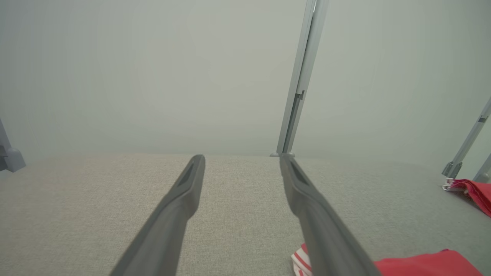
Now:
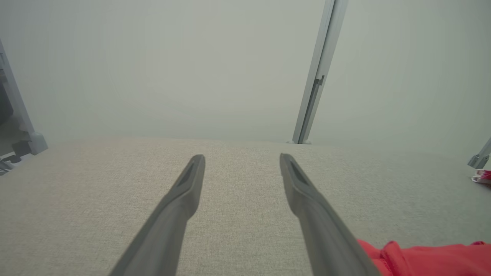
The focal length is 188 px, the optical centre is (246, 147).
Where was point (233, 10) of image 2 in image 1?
[215, 29]
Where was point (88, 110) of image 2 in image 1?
[68, 125]
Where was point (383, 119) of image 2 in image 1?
[361, 130]
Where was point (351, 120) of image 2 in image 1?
[332, 132]
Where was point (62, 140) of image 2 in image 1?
[40, 156]
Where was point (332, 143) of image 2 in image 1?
[314, 154]
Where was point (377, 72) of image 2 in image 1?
[354, 86]
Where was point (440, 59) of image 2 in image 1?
[412, 73]
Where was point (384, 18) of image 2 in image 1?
[357, 37]
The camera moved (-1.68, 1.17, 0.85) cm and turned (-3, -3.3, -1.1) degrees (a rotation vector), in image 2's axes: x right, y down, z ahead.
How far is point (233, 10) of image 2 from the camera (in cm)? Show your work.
Same point in image 1: (215, 29)
Lens distortion: small
With the camera's turn undone = (215, 29) rotated by (3, 3.3, 1.1) degrees = (228, 15)
Disparity in x = 228 - 233 = -5 px, too small to triangulate
Depth ~ 54.4 cm
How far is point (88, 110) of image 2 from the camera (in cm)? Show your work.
Same point in image 1: (68, 125)
Lens distortion: too large to triangulate
Depth ~ 64.5 cm
